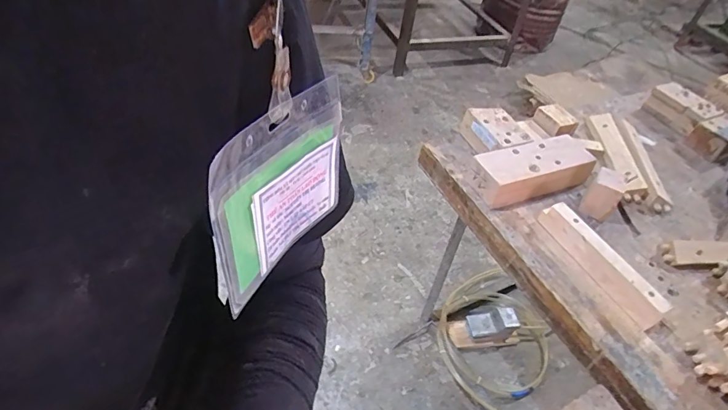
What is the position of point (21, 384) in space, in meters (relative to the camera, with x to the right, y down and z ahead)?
(-0.122, 0.064, 0.161)

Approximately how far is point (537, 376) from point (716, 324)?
854 millimetres

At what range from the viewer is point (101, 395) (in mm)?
198

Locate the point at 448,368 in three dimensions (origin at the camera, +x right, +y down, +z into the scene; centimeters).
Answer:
(25.4, 49.1, 135.2)

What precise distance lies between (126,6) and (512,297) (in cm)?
155.2

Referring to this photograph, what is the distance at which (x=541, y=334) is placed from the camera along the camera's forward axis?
1.450m

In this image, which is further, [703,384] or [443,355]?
[443,355]

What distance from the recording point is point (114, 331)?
176 millimetres

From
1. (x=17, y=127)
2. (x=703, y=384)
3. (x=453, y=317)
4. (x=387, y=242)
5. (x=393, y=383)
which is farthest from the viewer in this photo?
(x=387, y=242)

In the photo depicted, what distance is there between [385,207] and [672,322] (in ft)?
4.094

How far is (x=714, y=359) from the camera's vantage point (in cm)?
58.3

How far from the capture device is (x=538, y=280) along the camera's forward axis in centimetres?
69.3

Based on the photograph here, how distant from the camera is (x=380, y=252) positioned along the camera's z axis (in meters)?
1.686

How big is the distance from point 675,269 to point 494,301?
2.558ft

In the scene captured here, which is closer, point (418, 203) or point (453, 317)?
point (453, 317)

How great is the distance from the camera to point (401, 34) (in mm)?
2548

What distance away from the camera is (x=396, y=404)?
1.313 metres

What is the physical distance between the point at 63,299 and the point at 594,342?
2.148 feet

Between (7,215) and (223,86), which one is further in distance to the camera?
(223,86)

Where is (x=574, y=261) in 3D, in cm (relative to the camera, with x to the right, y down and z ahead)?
(33.7, 9.1, 72.0)

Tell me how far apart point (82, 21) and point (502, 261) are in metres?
0.707

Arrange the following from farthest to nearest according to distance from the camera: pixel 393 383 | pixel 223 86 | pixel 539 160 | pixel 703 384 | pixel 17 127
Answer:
pixel 393 383, pixel 539 160, pixel 703 384, pixel 223 86, pixel 17 127

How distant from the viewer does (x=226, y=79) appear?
0.179 metres
